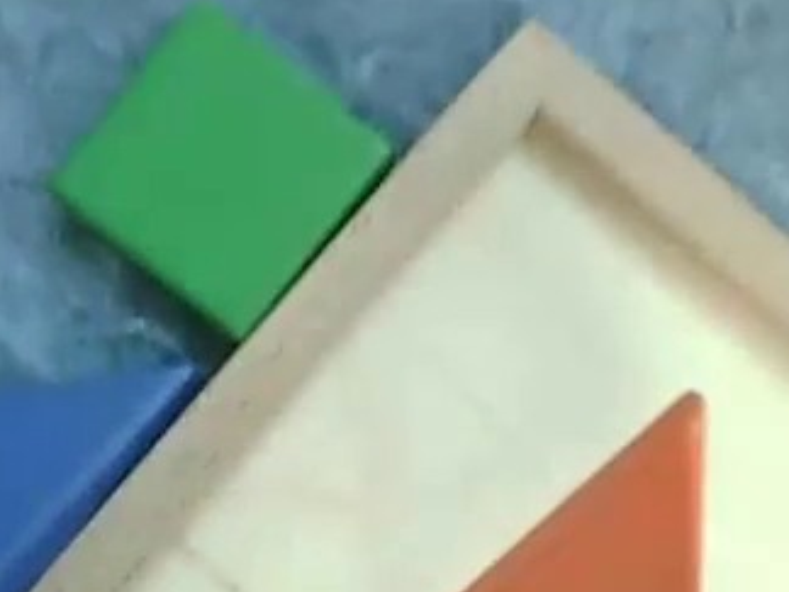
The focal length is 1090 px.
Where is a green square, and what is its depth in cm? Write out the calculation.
Location: (227, 164)
Edges: (124, 91), (319, 245)
Size in pixels = √((319 - 124)² + (245 - 91)²) = 248 px
Real size ≈ 3.4 cm
Depth = focal length × real size / size in pixels = 1090 × 3.4 / 248 = 14.9 cm
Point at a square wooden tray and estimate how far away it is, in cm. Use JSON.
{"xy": [551, 274], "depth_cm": 16.4}
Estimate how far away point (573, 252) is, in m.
0.164
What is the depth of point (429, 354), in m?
0.162
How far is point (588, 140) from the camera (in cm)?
15.8
